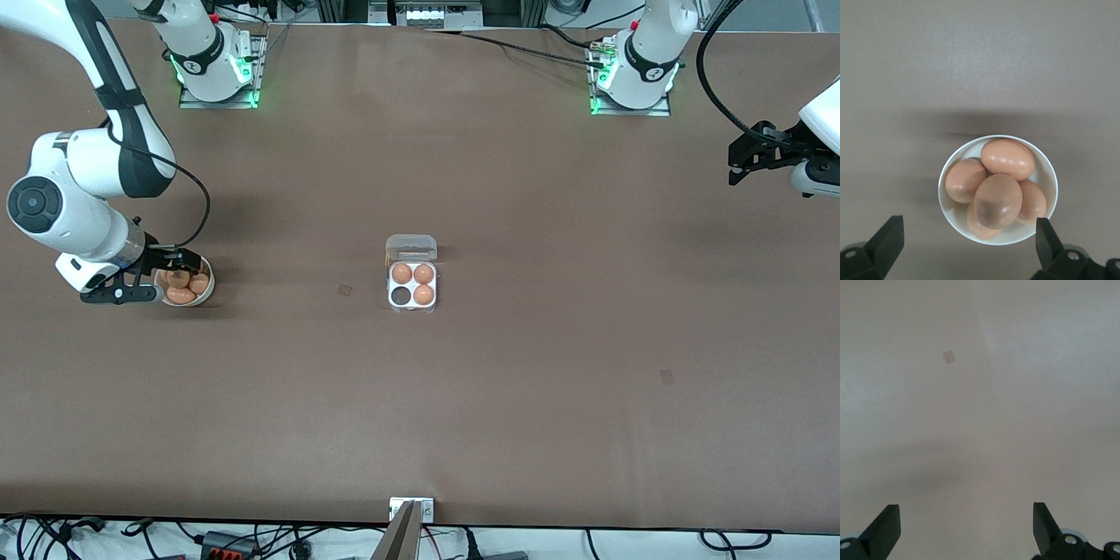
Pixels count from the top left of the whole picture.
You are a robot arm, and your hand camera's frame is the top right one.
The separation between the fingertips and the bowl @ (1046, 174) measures 11 centimetres.
